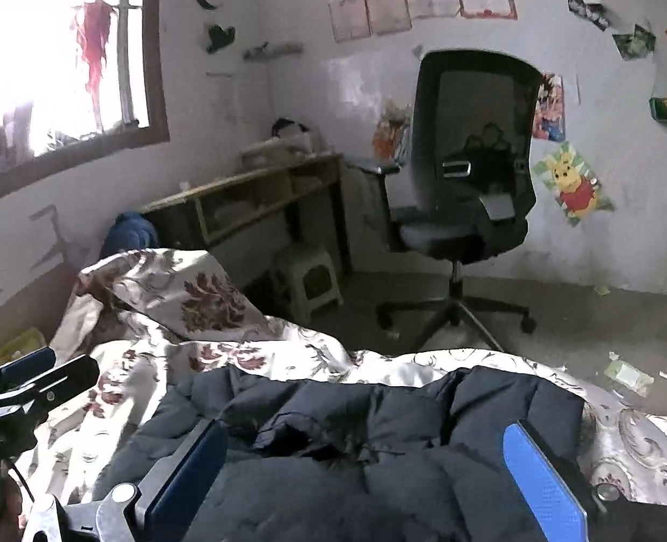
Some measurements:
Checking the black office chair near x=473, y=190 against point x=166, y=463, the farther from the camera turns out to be the black office chair near x=473, y=190.
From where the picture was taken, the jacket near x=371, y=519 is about 18.5 cm away.
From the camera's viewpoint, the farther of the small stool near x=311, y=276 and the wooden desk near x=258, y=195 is the small stool.
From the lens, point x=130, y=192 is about 100.5 cm away.
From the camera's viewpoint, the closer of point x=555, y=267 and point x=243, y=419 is point x=243, y=419.
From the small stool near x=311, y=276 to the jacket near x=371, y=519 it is 139.9 cm.
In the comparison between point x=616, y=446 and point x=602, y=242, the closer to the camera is point x=616, y=446.
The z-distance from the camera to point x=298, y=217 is 200.3 cm.
